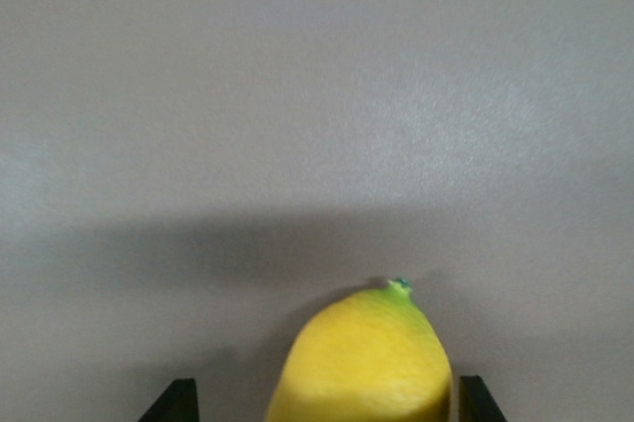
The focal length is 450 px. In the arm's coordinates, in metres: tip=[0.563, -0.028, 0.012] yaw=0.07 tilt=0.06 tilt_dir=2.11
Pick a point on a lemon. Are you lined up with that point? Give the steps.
Lemon: at (355, 393)
Where the gripper would land: (329, 383)
Offset right in the image ≈ 0.012 m
Offset up in the image ≈ 0.009 m, ignoring height (the point only appears below the landing spot because of the viewpoint)
Image right, in the arm's axes = (cos(yaw), sin(yaw)) = (cos(0.07), sin(0.07)) = (0.998, 0.070)
Image up, in the arm's axes = (-sin(yaw), cos(yaw)) = (-0.070, 0.998)
Move = offset right * image right + offset up * image up = 0.012 * (0.998, 0.070) + 0.009 * (-0.070, 0.998) = (0.011, 0.010) m
Goal = tip + move = (0.563, -0.028) + (0.011, 0.010) = (0.574, -0.018) m
Length of the move = sqrt(0.011^2 + 0.010^2) = 0.015 m
Lined up (within 0.02 m)? 0.015 < 0.02, so yes
